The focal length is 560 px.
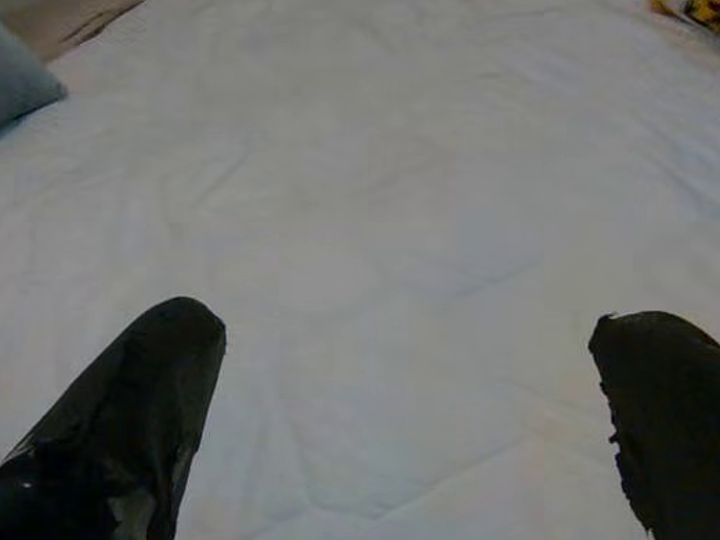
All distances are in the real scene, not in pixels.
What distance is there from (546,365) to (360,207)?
7.08 inches

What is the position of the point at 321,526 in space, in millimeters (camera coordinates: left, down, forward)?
(18, 119, 256)

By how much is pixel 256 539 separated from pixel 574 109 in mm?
382

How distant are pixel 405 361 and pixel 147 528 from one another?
9.47 inches

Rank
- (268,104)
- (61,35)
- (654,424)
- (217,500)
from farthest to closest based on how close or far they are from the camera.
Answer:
1. (61,35)
2. (268,104)
3. (217,500)
4. (654,424)

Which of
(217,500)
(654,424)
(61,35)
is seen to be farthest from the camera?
(61,35)

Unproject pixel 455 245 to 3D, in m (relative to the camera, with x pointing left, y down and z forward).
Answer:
(-0.061, -0.015, 0.358)

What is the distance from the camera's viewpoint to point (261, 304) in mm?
349

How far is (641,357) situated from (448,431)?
0.19 m

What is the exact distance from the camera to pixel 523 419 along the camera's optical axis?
26.5cm

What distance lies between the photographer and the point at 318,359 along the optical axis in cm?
31.2

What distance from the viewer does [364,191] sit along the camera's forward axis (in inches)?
16.40

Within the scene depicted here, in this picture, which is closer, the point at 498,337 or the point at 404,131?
the point at 498,337

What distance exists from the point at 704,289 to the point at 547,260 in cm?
8.3

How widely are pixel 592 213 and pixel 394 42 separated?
0.34 metres

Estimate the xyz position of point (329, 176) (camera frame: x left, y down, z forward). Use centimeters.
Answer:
(2.4, -7.3, 43.9)

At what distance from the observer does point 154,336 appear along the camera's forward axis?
3.26 inches

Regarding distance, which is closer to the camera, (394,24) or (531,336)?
(531,336)

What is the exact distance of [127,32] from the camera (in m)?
0.80

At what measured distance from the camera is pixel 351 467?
26.7cm

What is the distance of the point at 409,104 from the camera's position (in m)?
0.50

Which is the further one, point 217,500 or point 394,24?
point 394,24

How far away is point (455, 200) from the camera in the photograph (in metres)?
0.39
